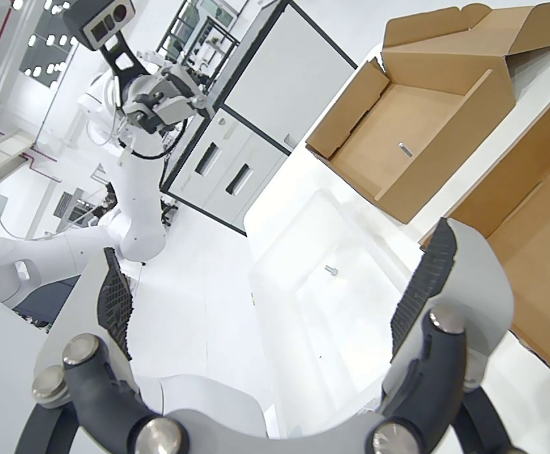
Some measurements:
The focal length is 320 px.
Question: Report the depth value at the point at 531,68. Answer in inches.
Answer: I'd estimate 15.4 in.

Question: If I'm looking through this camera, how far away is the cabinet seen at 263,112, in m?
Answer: I'd say 1.097 m.

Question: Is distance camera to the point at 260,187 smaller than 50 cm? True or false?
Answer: false

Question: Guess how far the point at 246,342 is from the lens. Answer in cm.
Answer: Its depth is about 184.8 cm.

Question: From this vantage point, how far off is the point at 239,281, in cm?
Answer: Its depth is about 226.9 cm.

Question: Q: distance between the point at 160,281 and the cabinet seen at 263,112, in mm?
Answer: 3262 mm or so.

